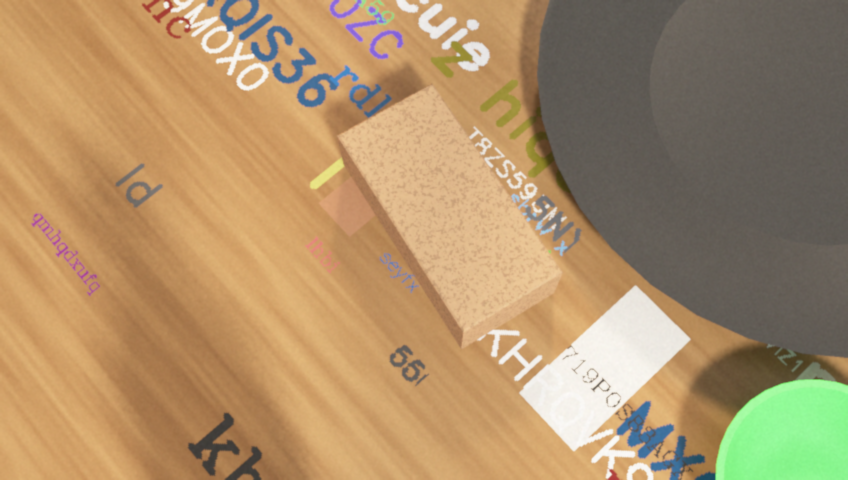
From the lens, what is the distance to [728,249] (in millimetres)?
417

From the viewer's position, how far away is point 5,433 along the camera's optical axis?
403 millimetres

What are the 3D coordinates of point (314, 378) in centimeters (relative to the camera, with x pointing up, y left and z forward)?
(-6.0, 4.7, 41.0)

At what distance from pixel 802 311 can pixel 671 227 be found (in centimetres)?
6.4

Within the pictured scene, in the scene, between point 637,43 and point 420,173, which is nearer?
point 420,173

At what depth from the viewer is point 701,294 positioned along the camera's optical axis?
1.317 feet

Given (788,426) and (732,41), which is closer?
(788,426)

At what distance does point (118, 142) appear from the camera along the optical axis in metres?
0.447

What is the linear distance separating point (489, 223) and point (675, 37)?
14.4 cm

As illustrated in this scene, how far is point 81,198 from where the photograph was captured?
17.24 inches

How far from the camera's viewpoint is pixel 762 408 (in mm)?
383

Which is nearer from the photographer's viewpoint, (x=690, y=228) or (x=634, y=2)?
(x=690, y=228)

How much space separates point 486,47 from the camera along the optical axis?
46.2 cm

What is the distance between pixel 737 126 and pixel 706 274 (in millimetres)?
80

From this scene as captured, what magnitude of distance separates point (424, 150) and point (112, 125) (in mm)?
154

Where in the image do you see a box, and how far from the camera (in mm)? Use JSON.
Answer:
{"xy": [448, 215], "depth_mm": 398}

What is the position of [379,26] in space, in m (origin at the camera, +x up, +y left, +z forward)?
(0.104, 0.022, 0.466)

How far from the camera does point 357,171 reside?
1.354 ft
